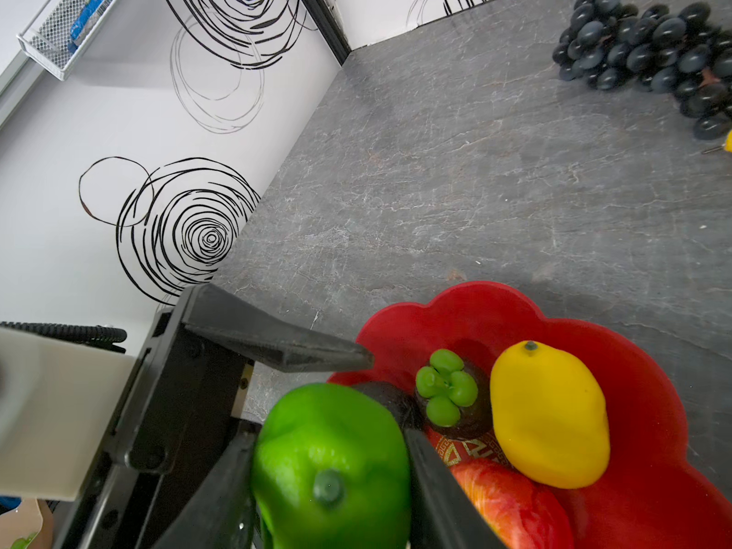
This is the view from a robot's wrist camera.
Of the two, the bowl at [659, 404] and point [157, 481], which one is farther back?
Options: the bowl at [659, 404] | point [157, 481]
the bowl at [659, 404]
Estimate the camera's range to point [181, 423].
Options: 115 mm | 234 mm | 57 mm | 28 mm
115 mm
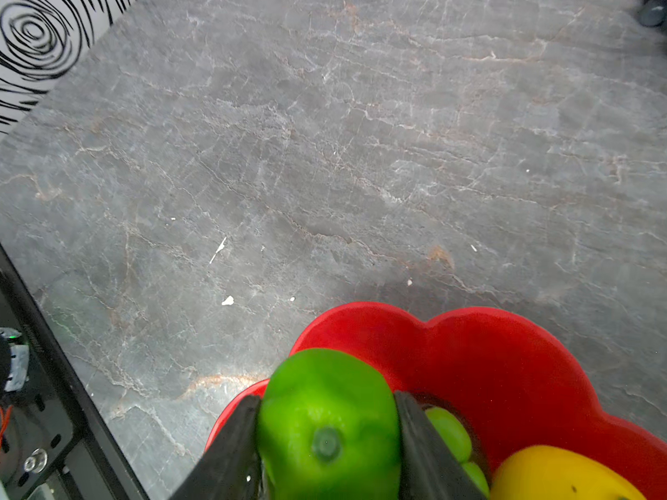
Of the two, the green lime at [326, 428] and the yellow lemon at [557, 477], which one is farther back?
Options: the green lime | the yellow lemon
the yellow lemon
Estimate the camera's range to point [259, 371].
Options: 216 mm | 104 mm
216 mm
